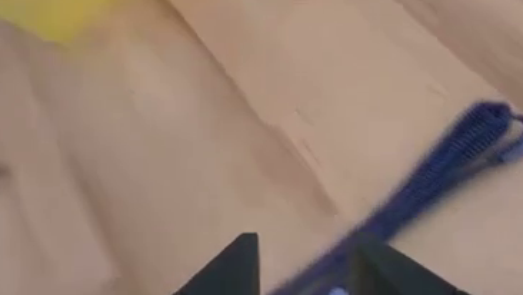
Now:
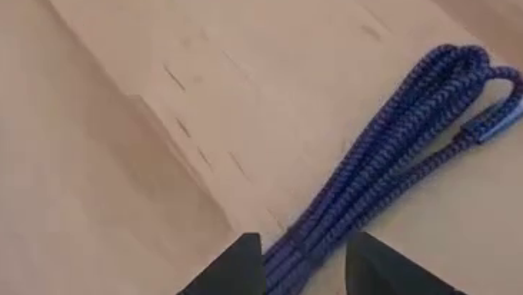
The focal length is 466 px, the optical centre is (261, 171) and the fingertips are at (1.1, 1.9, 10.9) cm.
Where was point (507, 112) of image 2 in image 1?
[521, 143]
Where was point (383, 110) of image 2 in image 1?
[440, 138]
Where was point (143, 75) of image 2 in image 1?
[281, 113]
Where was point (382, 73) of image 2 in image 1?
[441, 117]
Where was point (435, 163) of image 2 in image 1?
[472, 173]
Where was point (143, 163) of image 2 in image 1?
[277, 167]
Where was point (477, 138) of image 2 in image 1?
[502, 158]
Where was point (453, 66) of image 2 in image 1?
[487, 113]
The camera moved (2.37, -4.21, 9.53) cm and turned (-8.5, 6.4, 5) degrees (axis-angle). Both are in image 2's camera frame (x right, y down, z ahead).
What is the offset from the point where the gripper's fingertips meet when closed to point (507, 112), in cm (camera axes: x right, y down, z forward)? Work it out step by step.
Same point in image 1: (521, 143)
Lens distortion: small
Without the rotation = (521, 143) rotated by (8.5, -6.4, -5) degrees = (455, 56)
Shift in y = 56 - 112 = -56 px
Pixels from centre = 56 - 171 = -115 px
Depth = (focal length * move down - pixels from centre * move ahead) / shift = (466 * (-4.21) - (-115) * 9.53) / (-56) = (-1961.86 - (-1095.95)) / (-56) = -865.91 / (-56) = 15.5 cm
Right of the camera = (x - centre x) * depth / focal length = (507 - 261) * 15.5 / 466 = 8.2 cm
Down from the camera = (y - centre y) * depth / focal length = (112 - 171) * 15.5 / 466 = -2.0 cm
From the fingertips = (right, down, depth) - fingertips = (8.2, -2.0, 15.5) - (1.1, 1.9, 10.9) = (7.1, -3.9, 4.6) cm
Between the fingers? no
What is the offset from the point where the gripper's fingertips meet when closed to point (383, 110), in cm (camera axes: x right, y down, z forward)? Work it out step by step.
Same point in image 1: (440, 138)
Lens distortion: small
Without the rotation = (440, 138) rotated by (8.5, -6.4, -5) degrees = (379, 57)
Shift in y = 57 - 110 = -53 px
Pixels from centre = 57 - 171 = -114 px
Depth = (focal length * move down - pixels from centre * move ahead) / shift = (466 * (-4.21) - (-114) * 9.53) / (-53) = (-1961.86 - (-1086.42)) / (-53) = -875.44 / (-53) = 16.5 cm
Right of the camera = (x - centre x) * depth / focal length = (383 - 261) * 16.5 / 466 = 4.3 cm
Down from the camera = (y - centre y) * depth / focal length = (110 - 171) * 16.5 / 466 = -2.2 cm
From the fingertips = (right, down, depth) - fingertips = (4.3, -2.2, 16.5) - (1.1, 1.9, 10.9) = (3.2, -4.1, 5.6) cm
Between the fingers? no
